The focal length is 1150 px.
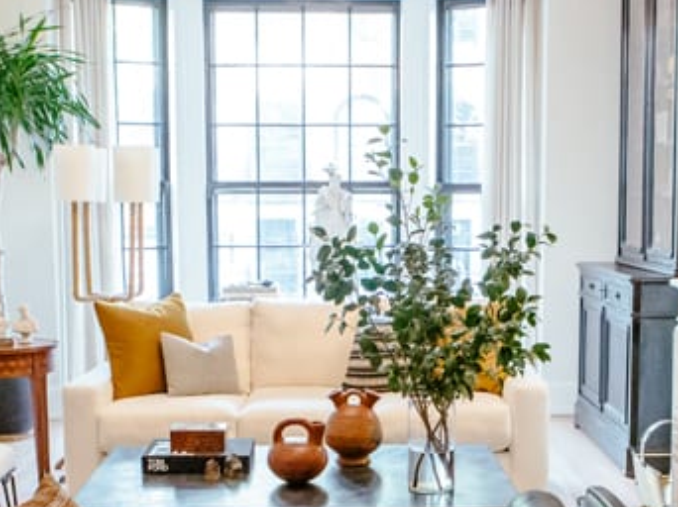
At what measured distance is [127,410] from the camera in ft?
16.1

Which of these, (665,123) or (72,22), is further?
(72,22)

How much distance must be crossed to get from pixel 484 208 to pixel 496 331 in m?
4.30

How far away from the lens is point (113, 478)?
12.6 feet

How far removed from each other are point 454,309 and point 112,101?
448cm

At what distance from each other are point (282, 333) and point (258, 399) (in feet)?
1.52

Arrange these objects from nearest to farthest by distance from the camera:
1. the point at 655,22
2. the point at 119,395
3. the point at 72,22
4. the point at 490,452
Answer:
the point at 490,452 → the point at 119,395 → the point at 655,22 → the point at 72,22

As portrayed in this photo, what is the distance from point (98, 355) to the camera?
24.4ft

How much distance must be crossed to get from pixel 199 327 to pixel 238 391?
1.40 ft

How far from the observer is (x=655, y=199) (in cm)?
613

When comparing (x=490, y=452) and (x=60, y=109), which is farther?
(x=60, y=109)

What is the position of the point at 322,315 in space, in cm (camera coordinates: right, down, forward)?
(-8, 31, 557)

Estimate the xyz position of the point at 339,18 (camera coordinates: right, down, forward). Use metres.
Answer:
(0.01, -1.56, 7.90)

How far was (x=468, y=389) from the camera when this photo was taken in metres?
3.44

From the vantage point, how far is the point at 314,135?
26.0 feet

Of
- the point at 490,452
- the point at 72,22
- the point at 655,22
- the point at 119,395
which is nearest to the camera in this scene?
the point at 490,452

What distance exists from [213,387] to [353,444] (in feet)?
4.88

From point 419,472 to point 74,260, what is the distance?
3610mm

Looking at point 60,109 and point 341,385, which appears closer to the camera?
point 341,385

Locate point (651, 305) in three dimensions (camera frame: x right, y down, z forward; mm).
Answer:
(1578, 267, 5796)

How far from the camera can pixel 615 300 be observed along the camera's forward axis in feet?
20.2

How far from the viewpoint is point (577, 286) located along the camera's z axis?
289 inches

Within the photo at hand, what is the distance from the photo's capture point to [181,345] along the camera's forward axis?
17.2 feet
